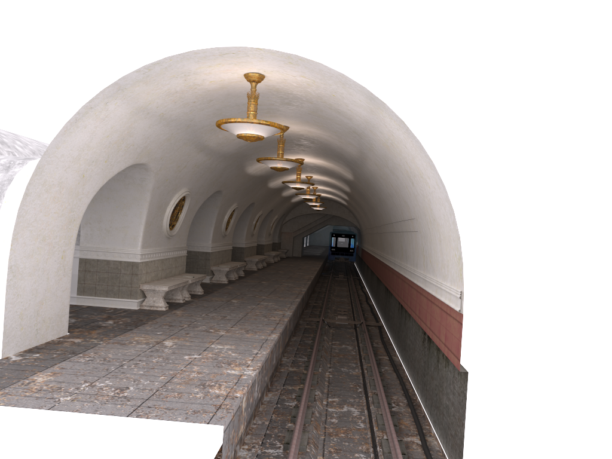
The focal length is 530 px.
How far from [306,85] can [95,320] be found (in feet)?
18.2

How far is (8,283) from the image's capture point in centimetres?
663

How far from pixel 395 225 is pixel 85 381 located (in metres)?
8.63

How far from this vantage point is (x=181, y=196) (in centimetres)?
1222

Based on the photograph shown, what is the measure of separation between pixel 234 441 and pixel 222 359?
6.16 ft

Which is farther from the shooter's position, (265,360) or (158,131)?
(158,131)

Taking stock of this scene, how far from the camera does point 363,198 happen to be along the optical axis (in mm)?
18780

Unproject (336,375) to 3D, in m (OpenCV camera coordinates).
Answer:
(0.63, 3.05, 11.08)

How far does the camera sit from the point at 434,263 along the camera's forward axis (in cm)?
818

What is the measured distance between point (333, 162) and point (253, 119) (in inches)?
325

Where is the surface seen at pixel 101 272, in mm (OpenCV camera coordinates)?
(-4227, 897, 10977)

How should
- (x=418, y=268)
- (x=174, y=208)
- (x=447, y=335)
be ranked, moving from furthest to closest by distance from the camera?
(x=174, y=208) → (x=418, y=268) → (x=447, y=335)

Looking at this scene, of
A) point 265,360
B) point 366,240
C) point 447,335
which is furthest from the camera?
point 366,240

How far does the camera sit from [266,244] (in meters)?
29.4

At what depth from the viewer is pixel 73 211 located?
26.1 ft

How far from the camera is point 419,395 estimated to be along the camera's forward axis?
9.55m

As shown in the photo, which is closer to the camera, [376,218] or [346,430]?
[346,430]

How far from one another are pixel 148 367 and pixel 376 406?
3.99 m

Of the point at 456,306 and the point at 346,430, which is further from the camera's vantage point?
the point at 346,430

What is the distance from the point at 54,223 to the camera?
7504mm

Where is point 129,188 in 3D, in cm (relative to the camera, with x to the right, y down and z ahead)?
(-352, -82, 1056)

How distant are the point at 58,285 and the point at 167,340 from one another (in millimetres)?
1793

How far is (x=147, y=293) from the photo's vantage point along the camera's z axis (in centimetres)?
1104
